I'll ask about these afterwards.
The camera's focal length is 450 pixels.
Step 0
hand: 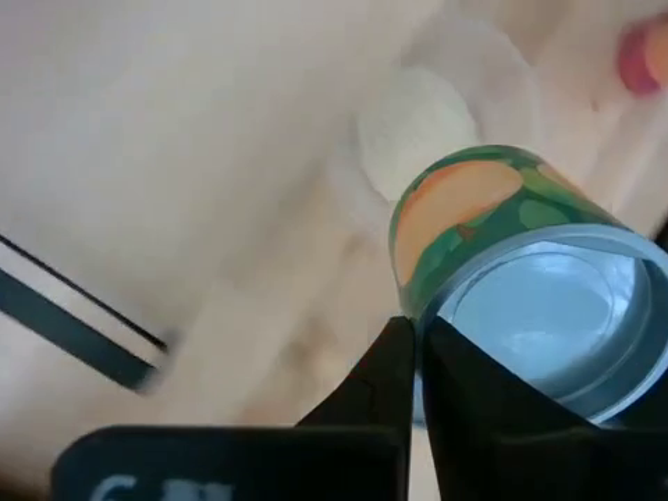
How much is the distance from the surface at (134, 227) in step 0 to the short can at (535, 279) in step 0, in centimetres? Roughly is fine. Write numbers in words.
twenty-seven centimetres

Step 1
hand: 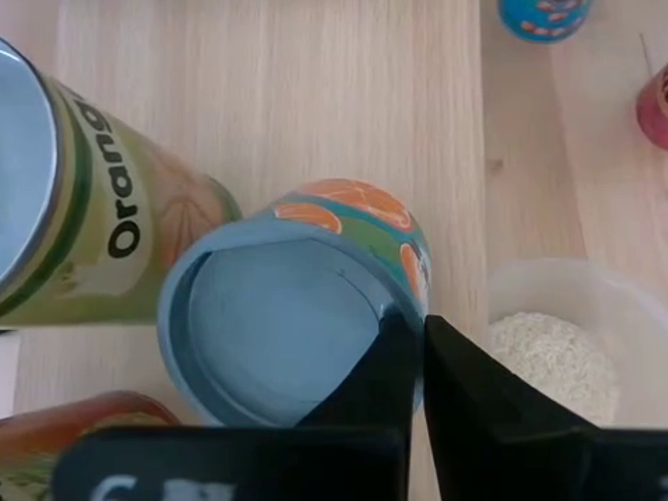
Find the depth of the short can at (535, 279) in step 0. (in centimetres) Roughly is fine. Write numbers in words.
twelve centimetres

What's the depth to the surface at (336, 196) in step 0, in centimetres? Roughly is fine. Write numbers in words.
thirty-three centimetres

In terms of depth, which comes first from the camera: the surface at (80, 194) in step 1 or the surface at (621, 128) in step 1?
the surface at (80, 194) in step 1

